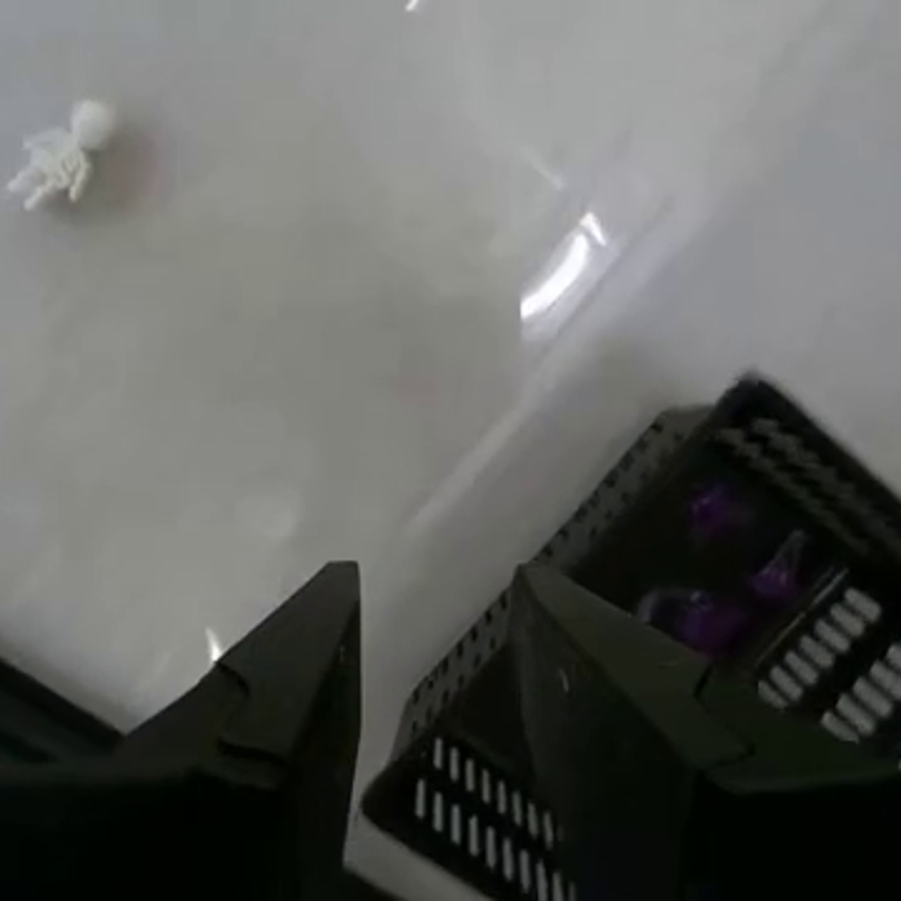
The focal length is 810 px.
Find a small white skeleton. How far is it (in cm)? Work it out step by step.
Pixel: (61, 148)
Endpoints: (32, 209), (86, 101)
Span in the image = sqrt((86 - 32)**2 + (209 - 101)**2) = 121 px
True span ~ 3.3 cm
Distance = focal length * true span / span in the image = 810 * 3.3 / 121 = 22.1 cm
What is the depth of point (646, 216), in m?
0.236
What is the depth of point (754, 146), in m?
0.232
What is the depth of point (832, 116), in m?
0.230
